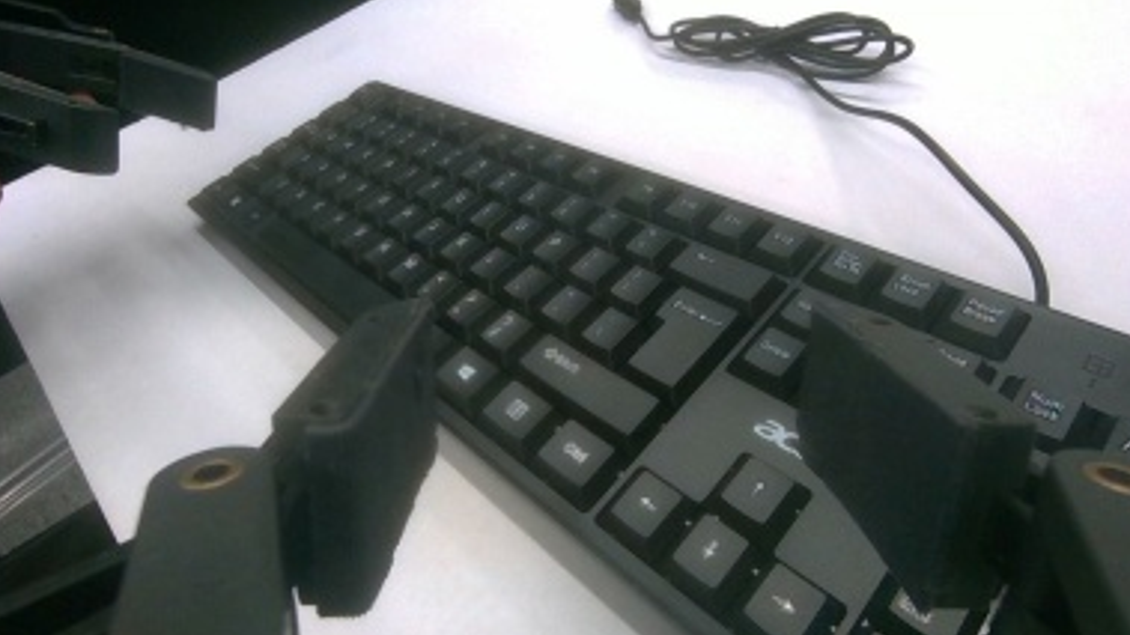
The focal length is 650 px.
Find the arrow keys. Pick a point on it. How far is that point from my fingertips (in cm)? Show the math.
Where the fingertips would meet: pixel (610, 336), depth ≈ 11.2 cm
Arrow keys: pixel (705, 523), depth ≈ 15.5 cm
Ahead = object depth - fingertip depth = 15.5 - 11.2 = 4.3 cm
Right of the fingertips ≈ 2.6 cm
Down from the fingertips ≈ 4.7 cm
Total distance = sqrt(ahead^2 + right^2 + down^2) = sqrt(4.3^2 + 2.6^2 + 4.7^2) = 6.9 cm
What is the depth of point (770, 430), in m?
0.170
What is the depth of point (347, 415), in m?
0.065
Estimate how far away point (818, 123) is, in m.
0.291
